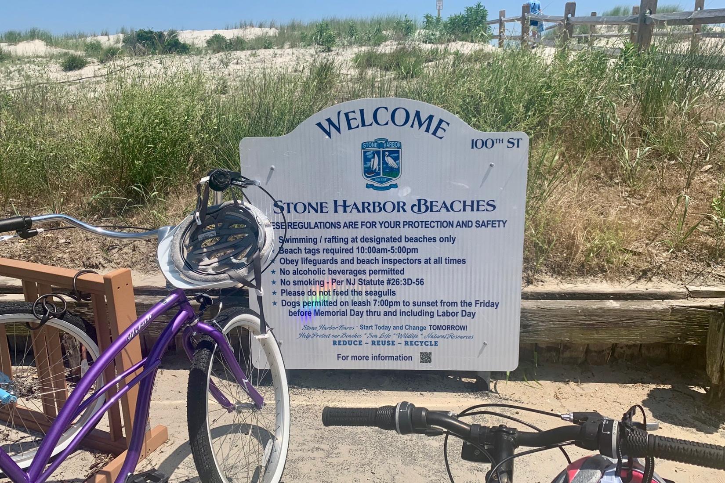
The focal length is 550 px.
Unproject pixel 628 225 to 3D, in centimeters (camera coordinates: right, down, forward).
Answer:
(189, -11, 392)

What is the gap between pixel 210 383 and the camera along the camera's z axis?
7.46ft

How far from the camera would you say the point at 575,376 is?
136 inches

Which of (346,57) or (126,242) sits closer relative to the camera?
(126,242)

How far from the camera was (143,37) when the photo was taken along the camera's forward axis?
71.9ft

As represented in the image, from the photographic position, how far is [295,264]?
10.5 feet

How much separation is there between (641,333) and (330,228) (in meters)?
1.96

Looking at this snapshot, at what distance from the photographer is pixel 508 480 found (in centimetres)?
130

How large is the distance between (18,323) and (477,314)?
2458mm

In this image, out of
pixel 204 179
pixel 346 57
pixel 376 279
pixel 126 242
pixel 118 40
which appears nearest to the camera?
pixel 204 179

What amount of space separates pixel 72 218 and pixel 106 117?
3936 mm

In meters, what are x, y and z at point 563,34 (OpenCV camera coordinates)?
(3.00, -3.08, 8.23)

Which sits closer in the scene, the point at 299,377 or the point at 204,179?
the point at 204,179

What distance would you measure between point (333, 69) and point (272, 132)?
259 centimetres

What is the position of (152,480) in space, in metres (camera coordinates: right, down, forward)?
(-0.91, 1.03, 2.38)

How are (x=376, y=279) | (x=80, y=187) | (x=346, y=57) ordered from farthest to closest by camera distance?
1. (x=346, y=57)
2. (x=80, y=187)
3. (x=376, y=279)

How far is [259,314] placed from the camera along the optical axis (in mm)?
2561

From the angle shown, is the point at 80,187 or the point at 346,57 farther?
the point at 346,57

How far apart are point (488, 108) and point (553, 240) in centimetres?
166

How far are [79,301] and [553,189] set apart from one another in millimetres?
3314

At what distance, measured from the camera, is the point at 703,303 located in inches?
127

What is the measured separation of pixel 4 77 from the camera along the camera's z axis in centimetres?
1437

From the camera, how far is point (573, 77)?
17.5 ft
